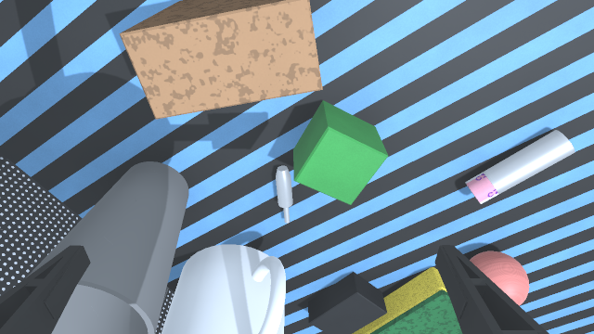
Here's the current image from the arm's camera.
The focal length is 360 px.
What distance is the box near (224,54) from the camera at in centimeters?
13.1 centimetres.
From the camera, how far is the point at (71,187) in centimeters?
Roughly 26.2 centimetres.
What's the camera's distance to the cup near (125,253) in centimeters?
The camera is 17.4 centimetres from the cup near (125,253).
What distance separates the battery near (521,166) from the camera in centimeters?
23.8 centimetres.
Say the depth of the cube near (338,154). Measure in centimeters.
The cube near (338,154) sits about 20.3 centimetres away.
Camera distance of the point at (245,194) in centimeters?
Roughly 26.7 centimetres.
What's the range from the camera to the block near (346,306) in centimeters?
Somewhere near 30.1 centimetres.
